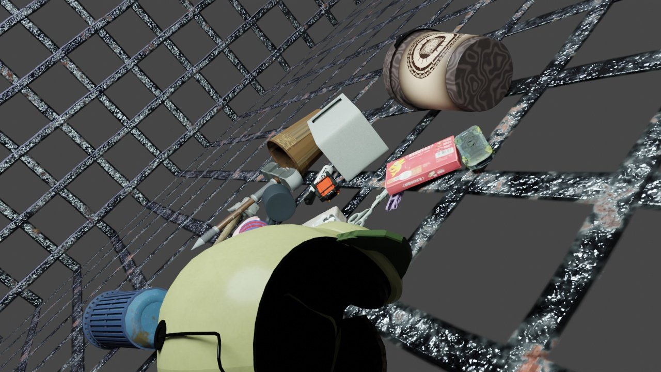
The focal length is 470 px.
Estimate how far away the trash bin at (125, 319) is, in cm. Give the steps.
Opposite edges: (83, 317), (159, 317)
True span ≈ 17.2 cm
Span in the image = 159 - 83 = 76 px
Depth = focal length * true span / span in the image = 470 * 17.2 / 76 = 106.4 cm
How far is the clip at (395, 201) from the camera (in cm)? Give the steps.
Opposite edges: (404, 191), (386, 210)
True span ≈ 4.6 cm
Span in the image = sqrt((404 - 386)^2 + (210 - 191)^2) = 26 px
Depth = focal length * true span / span in the image = 470 * 4.6 / 26 = 83.2 cm
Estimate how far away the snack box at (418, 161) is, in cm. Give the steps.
Opposite edges: (385, 180), (457, 151)
True span ≈ 13.8 cm
Span in the image = sqrt((457 - 385)^2 + (180 - 151)^2) = 78 px
Depth = focal length * true span / span in the image = 470 * 13.8 / 78 = 83.2 cm
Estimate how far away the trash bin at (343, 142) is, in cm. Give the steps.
Opposite edges: (322, 108), (368, 165)
True span ≈ 17.2 cm
Span in the image = sqrt((368 - 322)^2 + (165 - 108)^2) = 73 px
Depth = focal length * true span / span in the image = 470 * 17.2 / 73 = 110.7 cm
